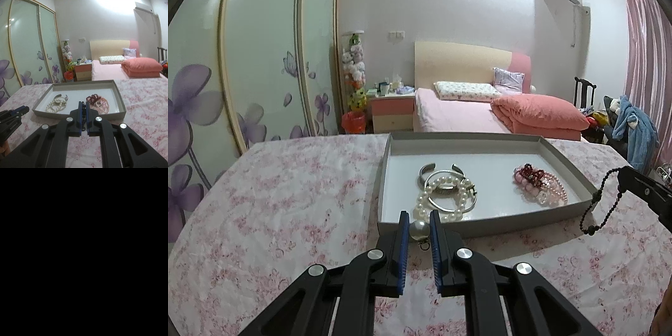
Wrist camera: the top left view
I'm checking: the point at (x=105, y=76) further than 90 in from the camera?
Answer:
No.
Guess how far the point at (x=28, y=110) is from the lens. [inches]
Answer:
7.3
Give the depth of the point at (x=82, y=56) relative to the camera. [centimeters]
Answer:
222.0
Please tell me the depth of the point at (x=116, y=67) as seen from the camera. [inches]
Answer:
59.6
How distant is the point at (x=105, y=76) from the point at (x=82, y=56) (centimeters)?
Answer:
127.5
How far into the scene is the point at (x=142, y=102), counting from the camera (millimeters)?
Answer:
241
